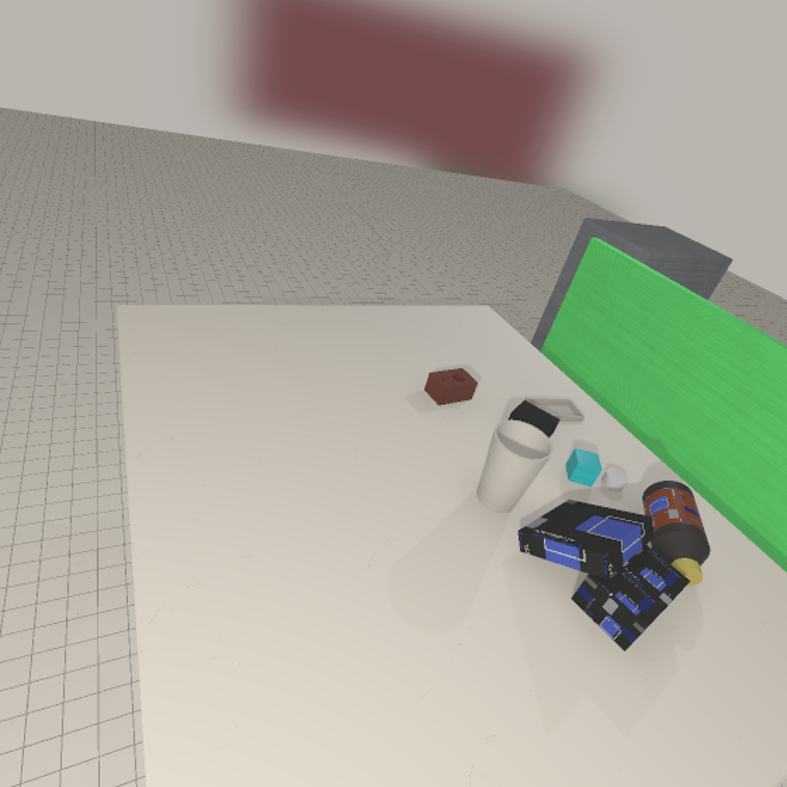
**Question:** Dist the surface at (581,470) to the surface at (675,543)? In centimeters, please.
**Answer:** 14.5cm

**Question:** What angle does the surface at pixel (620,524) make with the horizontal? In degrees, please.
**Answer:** 34°

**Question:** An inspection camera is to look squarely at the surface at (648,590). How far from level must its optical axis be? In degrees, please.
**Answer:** 90°

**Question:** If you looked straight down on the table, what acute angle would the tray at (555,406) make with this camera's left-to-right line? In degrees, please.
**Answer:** 14°

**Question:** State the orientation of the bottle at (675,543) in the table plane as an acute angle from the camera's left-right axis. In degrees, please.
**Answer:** 74°

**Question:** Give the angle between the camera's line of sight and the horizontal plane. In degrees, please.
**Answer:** 34°

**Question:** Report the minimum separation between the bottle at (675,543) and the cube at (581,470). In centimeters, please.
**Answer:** 5.9cm

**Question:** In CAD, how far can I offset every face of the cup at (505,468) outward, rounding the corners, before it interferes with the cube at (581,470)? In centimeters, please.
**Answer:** 9.9cm

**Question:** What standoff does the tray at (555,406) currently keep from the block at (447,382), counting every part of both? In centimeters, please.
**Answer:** 9.3cm

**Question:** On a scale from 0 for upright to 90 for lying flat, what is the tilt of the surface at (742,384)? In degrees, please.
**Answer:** 0°

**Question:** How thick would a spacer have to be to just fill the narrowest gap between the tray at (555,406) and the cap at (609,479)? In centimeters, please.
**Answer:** 12.2cm

